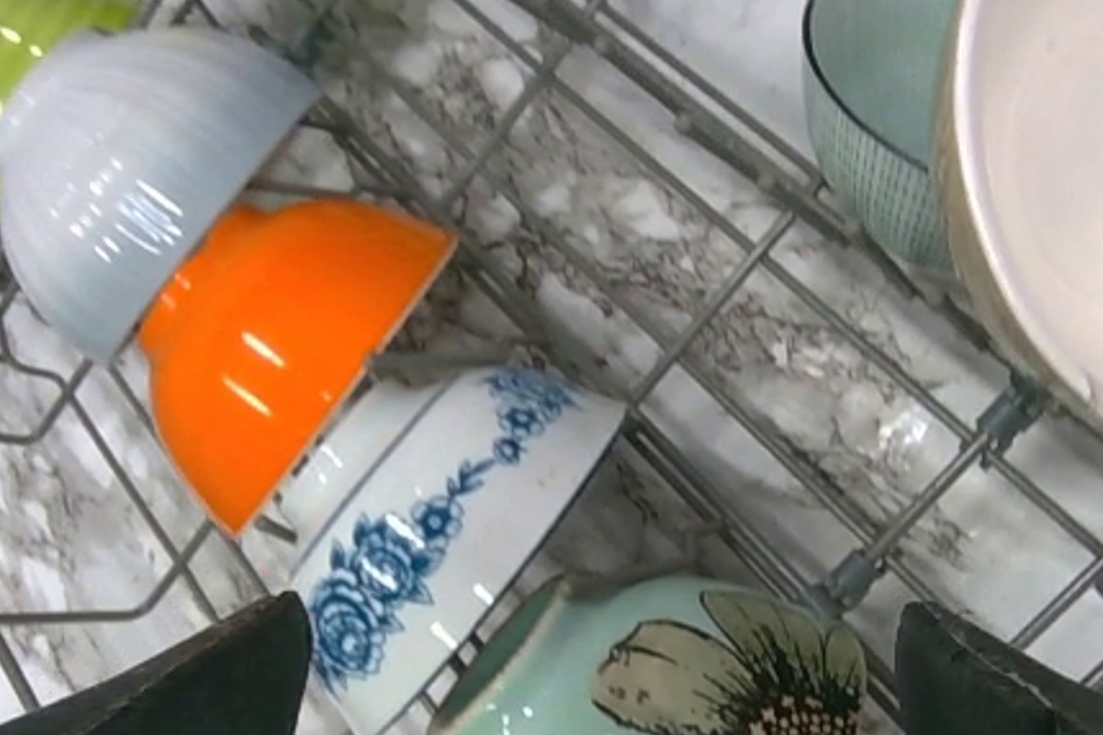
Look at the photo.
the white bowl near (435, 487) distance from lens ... 23.8cm.
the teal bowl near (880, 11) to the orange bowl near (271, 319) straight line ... 18.2cm.
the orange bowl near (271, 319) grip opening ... 9.5cm.
